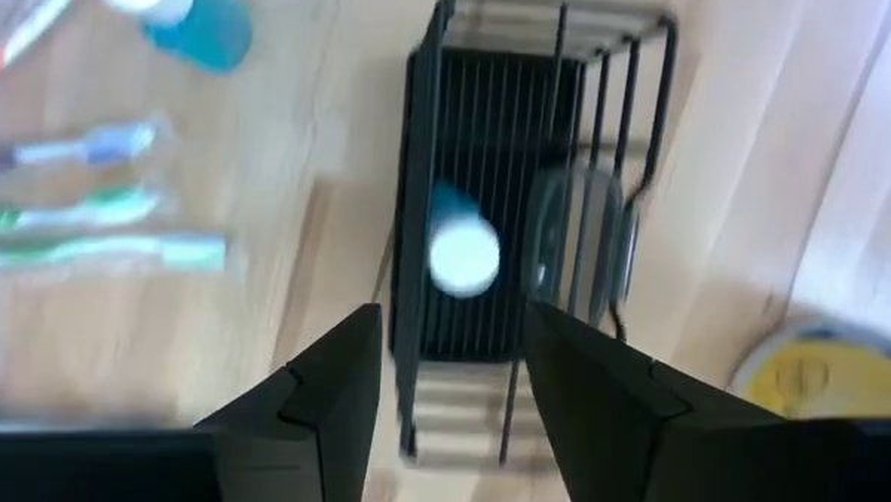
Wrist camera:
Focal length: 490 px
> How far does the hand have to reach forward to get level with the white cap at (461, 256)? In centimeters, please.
Approx. 4.6cm.
